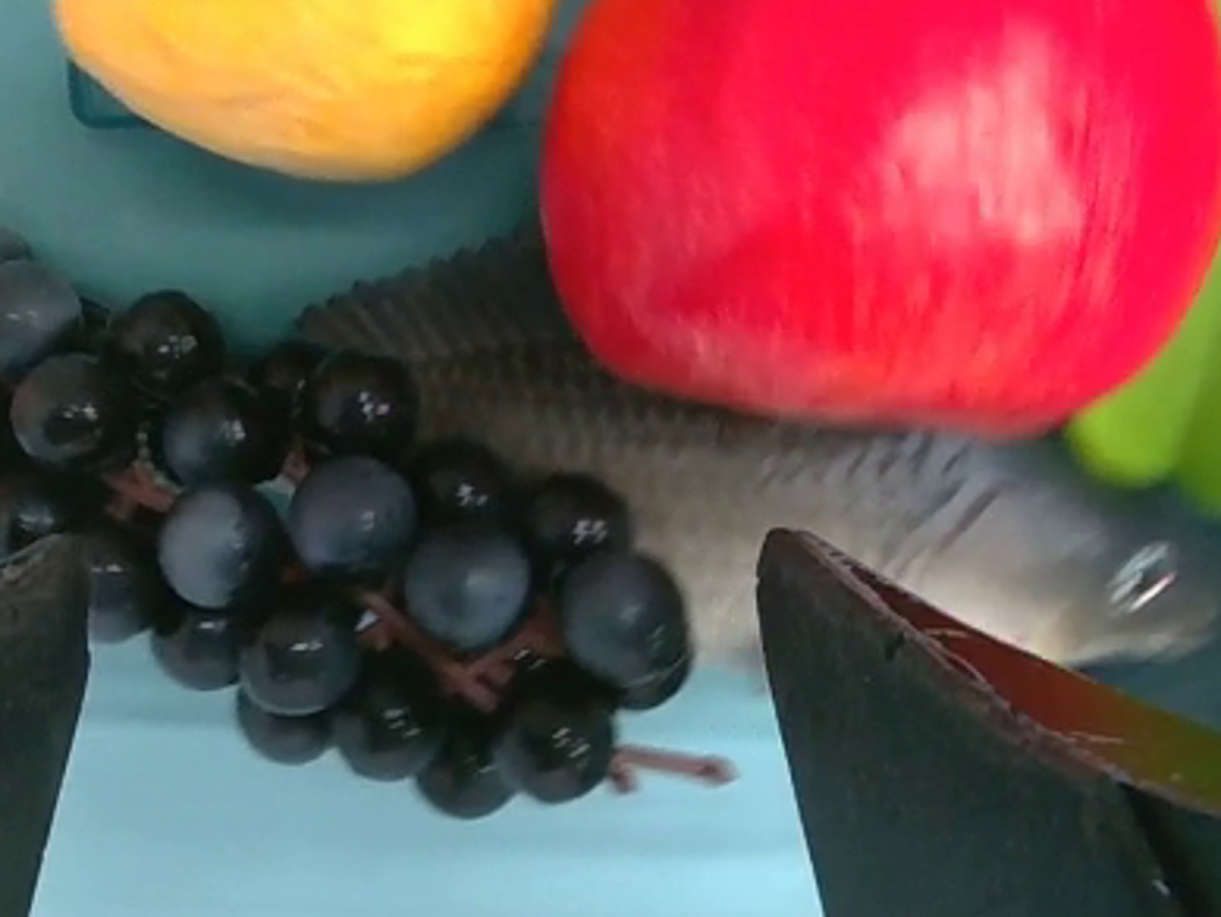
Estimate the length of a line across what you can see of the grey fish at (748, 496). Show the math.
Physical size ≈ 15.1 cm
Endpoints: (306, 317), (1141, 656)
Size in pixels = √((1141 − 306)² + (656 − 317)²) = 901 px
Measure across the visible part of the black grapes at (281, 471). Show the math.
Physical size ≈ 5.6 cm
Endpoints: (207, 695), (323, 349)
Size in pixels = √((323 − 207)² + (695 − 349)²) = 365 px
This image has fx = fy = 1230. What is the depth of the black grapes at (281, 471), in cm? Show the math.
Depth = focal length × physical size ÷ size in pixels = 1230 × 5.6 ÷ 365 = 18.9 cm
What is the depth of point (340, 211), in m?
0.211
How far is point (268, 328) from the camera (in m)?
0.219
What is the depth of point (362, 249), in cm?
21.3
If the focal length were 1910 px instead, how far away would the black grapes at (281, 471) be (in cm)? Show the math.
Depth = focal length × physical size ÷ size in pixels = 1910 × 5.6 ÷ 365 = 29.3 cm
